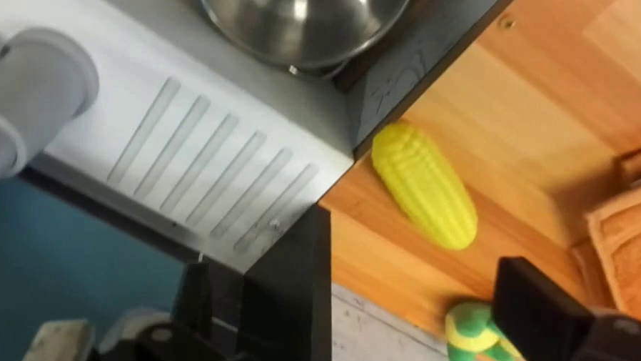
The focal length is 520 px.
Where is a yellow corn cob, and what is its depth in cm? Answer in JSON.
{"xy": [424, 185], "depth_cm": 26.8}
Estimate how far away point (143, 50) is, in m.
0.27
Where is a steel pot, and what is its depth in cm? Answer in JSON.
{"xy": [310, 11], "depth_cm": 30.4}
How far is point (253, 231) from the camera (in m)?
0.33
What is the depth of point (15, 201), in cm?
24.5
